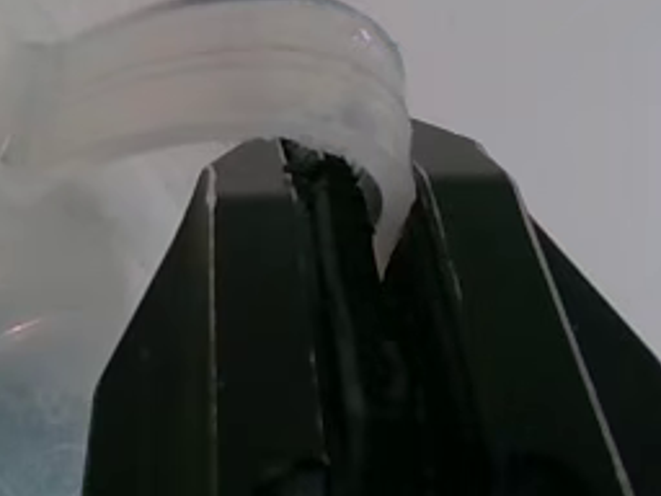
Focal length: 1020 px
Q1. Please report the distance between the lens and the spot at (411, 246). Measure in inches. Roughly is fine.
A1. 3

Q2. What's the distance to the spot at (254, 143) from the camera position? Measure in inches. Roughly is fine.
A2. 3

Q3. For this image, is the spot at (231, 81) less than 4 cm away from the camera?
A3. No.

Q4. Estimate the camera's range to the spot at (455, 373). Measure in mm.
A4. 64

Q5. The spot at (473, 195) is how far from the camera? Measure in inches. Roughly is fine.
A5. 3

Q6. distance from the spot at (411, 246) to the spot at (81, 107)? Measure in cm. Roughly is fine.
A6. 3

